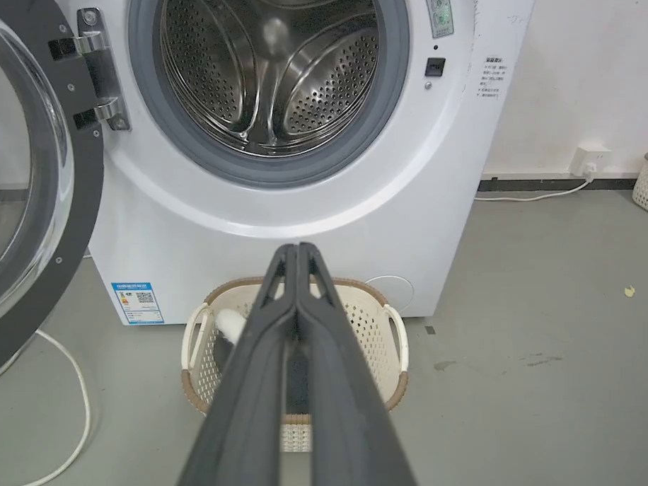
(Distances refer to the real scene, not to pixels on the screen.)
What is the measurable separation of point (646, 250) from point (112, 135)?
1266 mm

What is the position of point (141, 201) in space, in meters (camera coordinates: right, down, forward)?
(-0.265, -0.060, 0.482)

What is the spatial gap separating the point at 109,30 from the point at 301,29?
17.11 inches

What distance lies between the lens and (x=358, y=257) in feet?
1.900

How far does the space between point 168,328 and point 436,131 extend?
1.958 feet

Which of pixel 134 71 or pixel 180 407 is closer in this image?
pixel 134 71

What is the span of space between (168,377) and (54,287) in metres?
0.287

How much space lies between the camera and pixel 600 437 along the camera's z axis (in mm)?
549

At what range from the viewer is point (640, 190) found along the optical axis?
1.109 m

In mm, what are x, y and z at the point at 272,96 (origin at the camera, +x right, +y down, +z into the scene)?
(-121, -338, 778)

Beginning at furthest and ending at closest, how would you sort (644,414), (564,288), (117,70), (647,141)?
(647,141) → (564,288) → (644,414) → (117,70)

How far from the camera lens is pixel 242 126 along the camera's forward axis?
80.0 centimetres

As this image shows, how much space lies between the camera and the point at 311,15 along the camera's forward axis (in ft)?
2.232

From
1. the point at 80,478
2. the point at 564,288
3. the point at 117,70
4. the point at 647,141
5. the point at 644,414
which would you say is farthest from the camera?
the point at 647,141

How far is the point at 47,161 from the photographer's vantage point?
0.288 metres

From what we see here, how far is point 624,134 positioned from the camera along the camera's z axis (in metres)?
1.075

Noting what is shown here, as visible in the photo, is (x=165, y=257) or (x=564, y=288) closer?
(x=165, y=257)

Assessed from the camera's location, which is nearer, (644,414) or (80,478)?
(80,478)

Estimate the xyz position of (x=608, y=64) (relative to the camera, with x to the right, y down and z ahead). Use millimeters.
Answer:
(789, -495, 942)

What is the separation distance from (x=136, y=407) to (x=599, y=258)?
1.100 meters

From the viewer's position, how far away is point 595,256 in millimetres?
906

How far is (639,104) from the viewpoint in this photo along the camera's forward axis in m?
1.020

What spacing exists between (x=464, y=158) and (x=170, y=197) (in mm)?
428
